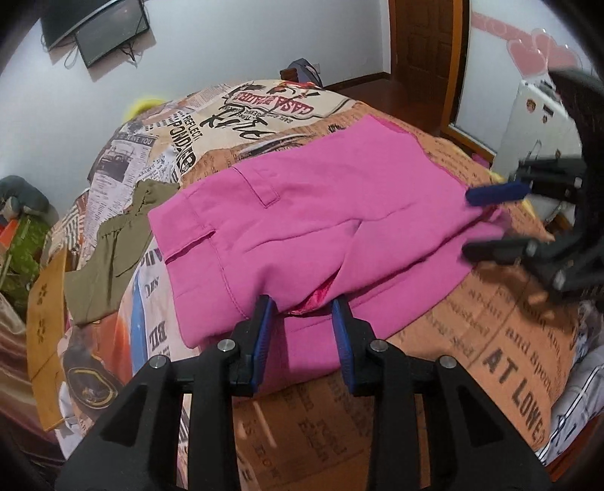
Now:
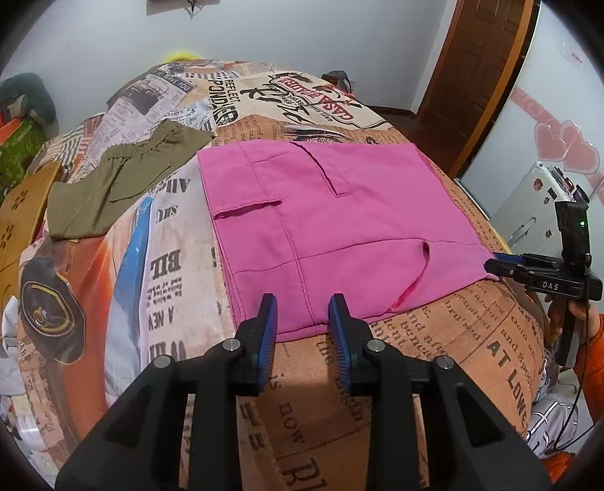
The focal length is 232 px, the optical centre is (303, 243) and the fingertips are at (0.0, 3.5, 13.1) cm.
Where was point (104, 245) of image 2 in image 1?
[119, 320]
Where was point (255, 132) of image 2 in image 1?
[210, 171]
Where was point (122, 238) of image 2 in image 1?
[130, 312]
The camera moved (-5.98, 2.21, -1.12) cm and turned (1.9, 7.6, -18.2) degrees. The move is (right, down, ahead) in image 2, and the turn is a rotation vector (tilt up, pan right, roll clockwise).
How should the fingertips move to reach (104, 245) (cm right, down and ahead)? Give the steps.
In image 1: (119, 320)
Lens distortion: too large to triangulate
Depth by eye ≈ 20.0 cm
Right of the camera ≈ -23.6 cm
Down from the camera ≈ 0.2 cm
From the fingertips = (right, down, depth) − fingertips = (-23.6, 0.2, 20.0) − (0.0, 3.5, 13.1) = (-23.6, -3.3, 6.9) cm
Is that point where the fingertips would close? no
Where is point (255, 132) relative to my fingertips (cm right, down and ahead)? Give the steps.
In image 1: (210, 171)
Lens distortion: noticeable, but triangulation still works here
Without the rotation = (210, 171) rotated by (-1.9, -7.6, 18.2) degrees = (202, 144)
Parallax in x = 202 − 255 = -53 px
Pixels from centre = 202 − 303 = -101 px
Depth = (focal length × move right − pixels from centre × move ahead) / parallax = (232 × (-5.98) − (-101) × (-1.12)) / (-53) = (-1387.36 − 113.12) / (-53) = -1500.48 / (-53) = 28.3 cm
Right of the camera ≈ -6.4 cm
Down from the camera ≈ -15.0 cm
From the fingertips = (right, down, depth) − fingertips = (-6.4, -15.0, 28.3) − (0.0, 3.5, 13.1) = (-6.4, -18.5, 15.2) cm
Is that point where the fingertips would close? no
